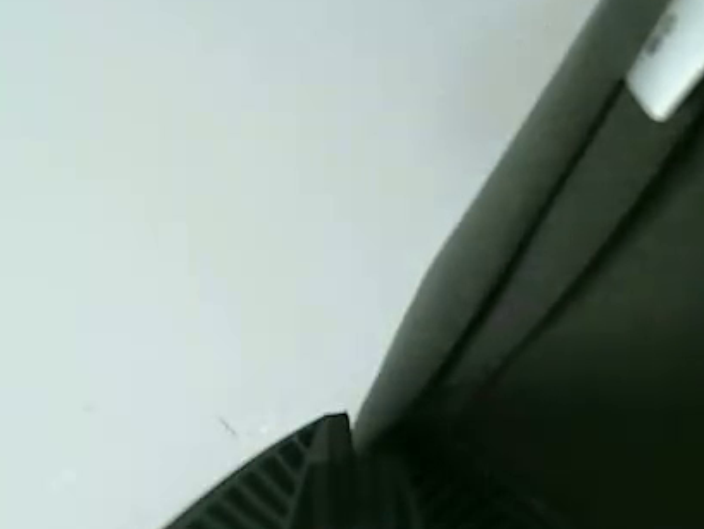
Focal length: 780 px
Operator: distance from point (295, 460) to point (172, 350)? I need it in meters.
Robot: 0.181
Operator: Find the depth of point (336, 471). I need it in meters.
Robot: 0.120
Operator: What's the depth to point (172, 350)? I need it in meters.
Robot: 0.293
